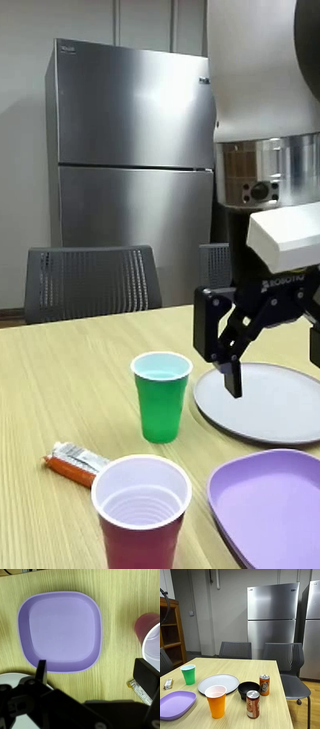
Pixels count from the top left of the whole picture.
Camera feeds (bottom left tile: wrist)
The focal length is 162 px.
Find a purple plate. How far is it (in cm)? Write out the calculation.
Position in the image: (61, 629)
Endpoints: (60, 591), (60, 672)
Size in the image = 672 - 591 = 81 px
Real size ~ 18.5 cm
Distance from the camera = focal length * real size / size in the image = 162 * 18.5 / 81 = 37.0 cm
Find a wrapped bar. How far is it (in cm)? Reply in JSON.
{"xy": [140, 693], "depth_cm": 38.4}
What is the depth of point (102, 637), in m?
0.340
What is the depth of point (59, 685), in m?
0.440
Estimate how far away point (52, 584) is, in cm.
34.6
